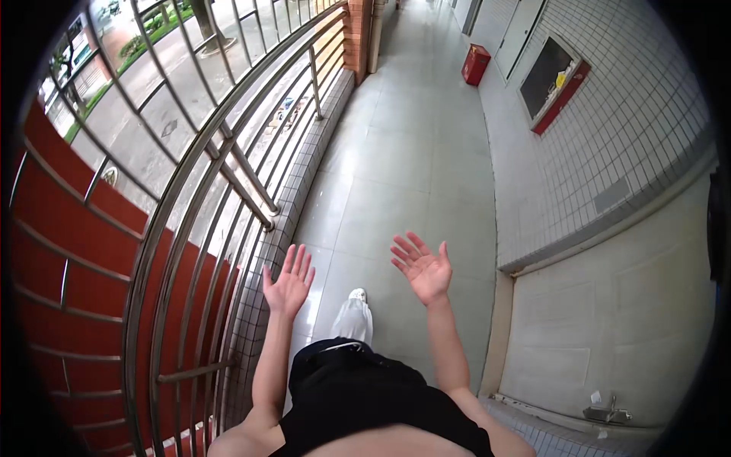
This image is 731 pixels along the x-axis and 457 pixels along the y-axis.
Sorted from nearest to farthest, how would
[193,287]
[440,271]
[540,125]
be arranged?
[440,271], [193,287], [540,125]

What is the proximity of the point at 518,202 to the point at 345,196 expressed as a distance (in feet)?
4.17

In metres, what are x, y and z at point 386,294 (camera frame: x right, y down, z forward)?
(0.120, 0.442, 1.505)

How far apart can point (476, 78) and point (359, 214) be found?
2.31m

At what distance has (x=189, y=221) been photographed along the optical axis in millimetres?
643

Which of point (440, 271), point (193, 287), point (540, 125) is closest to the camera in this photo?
point (440, 271)

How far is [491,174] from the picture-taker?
1833 mm

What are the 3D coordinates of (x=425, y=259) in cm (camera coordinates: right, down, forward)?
(11.3, 6.4, 45.1)

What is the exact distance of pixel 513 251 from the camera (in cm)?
137.1

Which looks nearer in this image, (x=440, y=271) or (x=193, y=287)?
(x=440, y=271)

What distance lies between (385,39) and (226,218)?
12.411 feet

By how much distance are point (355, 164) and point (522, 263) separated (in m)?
1.45

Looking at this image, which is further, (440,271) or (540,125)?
(540,125)

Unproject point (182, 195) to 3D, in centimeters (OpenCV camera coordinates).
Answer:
(-215.3, -37.3, 207.2)

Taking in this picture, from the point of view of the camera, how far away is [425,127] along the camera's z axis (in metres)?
2.00

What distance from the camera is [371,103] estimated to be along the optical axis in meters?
2.08

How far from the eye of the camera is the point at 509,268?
1.43m

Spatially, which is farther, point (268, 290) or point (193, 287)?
point (193, 287)

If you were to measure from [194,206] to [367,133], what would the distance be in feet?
5.20

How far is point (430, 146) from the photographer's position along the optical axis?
194.6 cm

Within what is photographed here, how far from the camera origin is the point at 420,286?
429mm

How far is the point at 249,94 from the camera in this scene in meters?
0.79

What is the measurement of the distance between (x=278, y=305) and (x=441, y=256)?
331 mm
